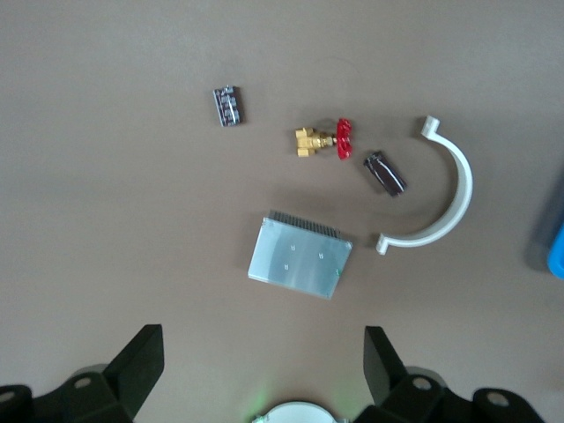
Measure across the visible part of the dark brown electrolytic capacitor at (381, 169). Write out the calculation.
Actual size ~ 6.7 cm
Edges: (370, 156), (402, 192)
Size in the image = sqrt((402 - 370)**2 + (192 - 156)**2) = 48 px
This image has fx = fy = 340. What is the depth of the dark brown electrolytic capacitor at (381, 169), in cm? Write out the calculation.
Depth = focal length * actual size / size in the image = 340 * 6.7 / 48 = 47.5 cm
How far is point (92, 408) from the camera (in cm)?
8.9
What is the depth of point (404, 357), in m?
0.596
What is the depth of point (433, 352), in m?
0.590
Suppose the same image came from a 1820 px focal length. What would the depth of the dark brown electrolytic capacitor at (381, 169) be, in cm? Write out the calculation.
Depth = focal length * actual size / size in the image = 1820 * 6.7 / 48 = 254.0 cm
